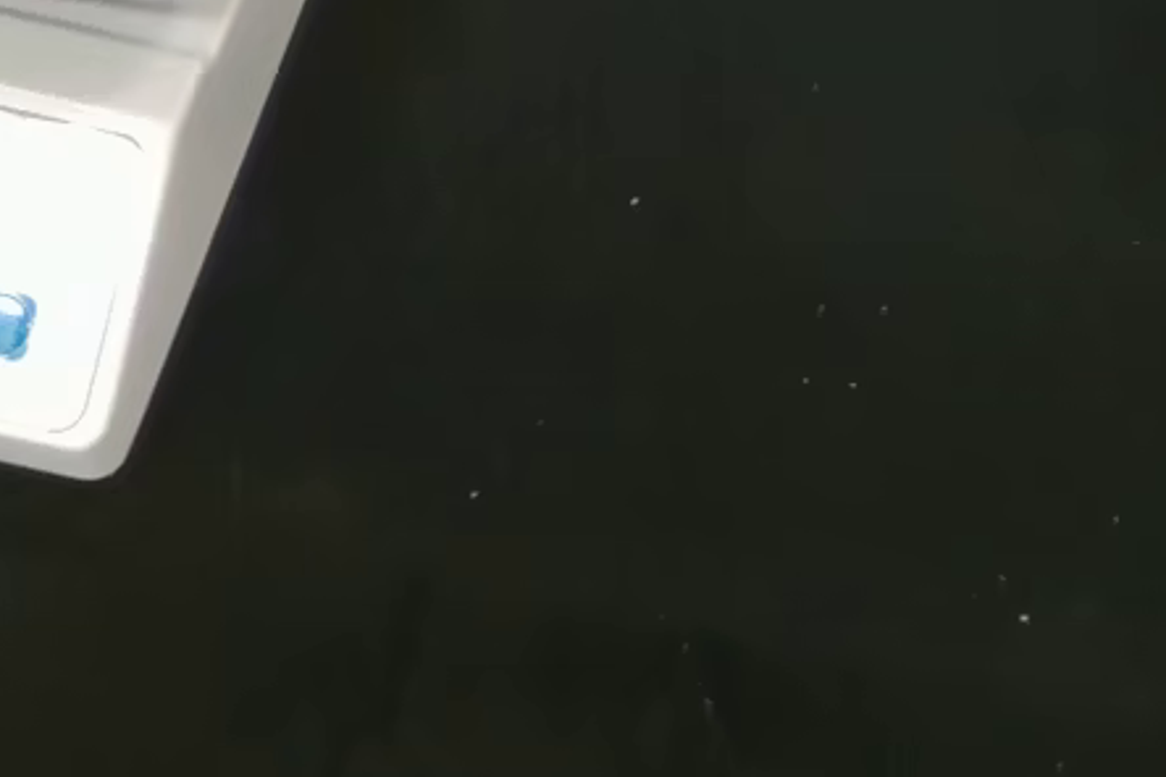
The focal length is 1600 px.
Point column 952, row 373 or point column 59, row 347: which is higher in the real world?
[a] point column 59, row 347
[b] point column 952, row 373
[a] point column 59, row 347
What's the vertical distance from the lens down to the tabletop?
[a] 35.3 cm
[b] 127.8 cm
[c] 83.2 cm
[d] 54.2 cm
[a] 35.3 cm
